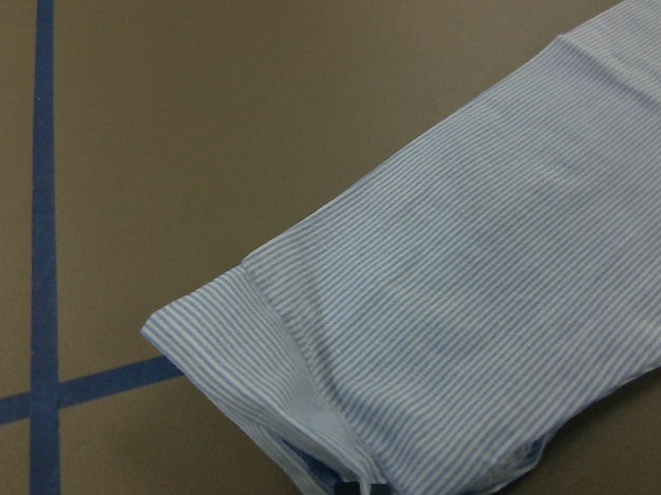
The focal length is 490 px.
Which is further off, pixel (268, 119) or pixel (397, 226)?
pixel (268, 119)
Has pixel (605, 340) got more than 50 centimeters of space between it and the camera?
no
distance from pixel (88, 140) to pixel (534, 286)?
about 21.9 centimeters
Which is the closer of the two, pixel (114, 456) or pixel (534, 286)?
pixel (114, 456)
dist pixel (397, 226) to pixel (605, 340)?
about 9.3 centimeters
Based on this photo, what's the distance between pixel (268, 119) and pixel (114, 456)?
about 16.7 centimeters
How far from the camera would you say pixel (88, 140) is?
about 24.3 centimeters
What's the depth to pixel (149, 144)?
about 24.3 centimeters
